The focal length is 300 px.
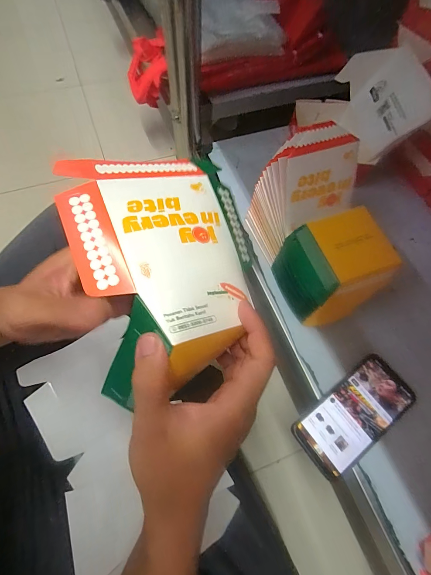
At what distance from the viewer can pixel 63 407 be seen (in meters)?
0.414

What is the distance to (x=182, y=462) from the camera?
0.194 metres

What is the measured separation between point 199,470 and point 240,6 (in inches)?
36.21

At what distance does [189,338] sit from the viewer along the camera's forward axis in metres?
0.211

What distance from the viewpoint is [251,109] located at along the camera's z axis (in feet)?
2.410

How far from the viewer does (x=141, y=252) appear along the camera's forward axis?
0.229 m

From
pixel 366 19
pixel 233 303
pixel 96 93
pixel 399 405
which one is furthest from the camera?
pixel 96 93

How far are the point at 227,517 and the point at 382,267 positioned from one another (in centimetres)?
33.1

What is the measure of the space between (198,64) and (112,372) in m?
0.510

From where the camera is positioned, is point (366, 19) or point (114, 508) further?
point (366, 19)

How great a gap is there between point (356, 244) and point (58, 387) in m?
0.443

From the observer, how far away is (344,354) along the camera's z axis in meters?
0.446

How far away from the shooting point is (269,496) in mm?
603

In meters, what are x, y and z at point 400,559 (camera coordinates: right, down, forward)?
(0.213, 0.314, 0.341)

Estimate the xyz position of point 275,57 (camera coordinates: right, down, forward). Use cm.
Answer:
(13.6, -52.3, 67.3)

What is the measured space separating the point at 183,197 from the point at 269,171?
0.633ft

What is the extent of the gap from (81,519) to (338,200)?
518 millimetres

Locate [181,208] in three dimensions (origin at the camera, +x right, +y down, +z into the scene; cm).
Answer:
(-3.1, -7.0, 26.5)

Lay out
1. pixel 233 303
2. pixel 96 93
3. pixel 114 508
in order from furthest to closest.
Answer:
pixel 96 93 > pixel 114 508 > pixel 233 303

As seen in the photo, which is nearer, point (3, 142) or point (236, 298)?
point (236, 298)

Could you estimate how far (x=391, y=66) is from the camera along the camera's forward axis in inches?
20.83

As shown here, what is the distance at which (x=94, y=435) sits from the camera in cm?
41.1

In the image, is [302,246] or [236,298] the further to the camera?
[302,246]
